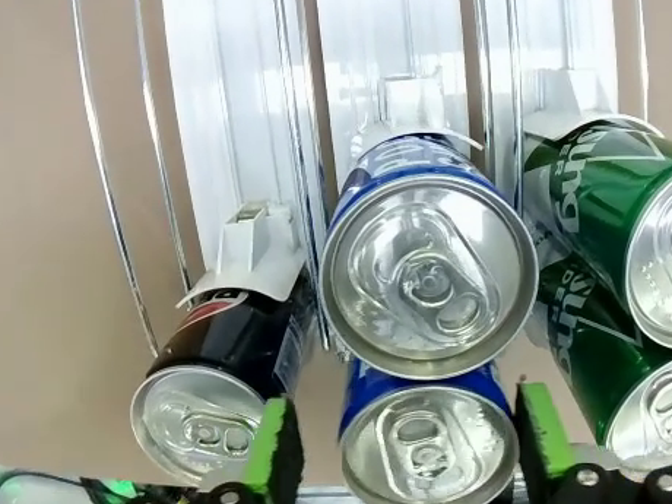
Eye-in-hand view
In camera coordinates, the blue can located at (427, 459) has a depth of 13.9 centimeters.
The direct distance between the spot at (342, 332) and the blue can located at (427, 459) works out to 4.6 centimeters.
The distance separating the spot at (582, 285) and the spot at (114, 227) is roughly 23.8 centimeters.
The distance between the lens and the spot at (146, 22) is 23.9 centimeters.
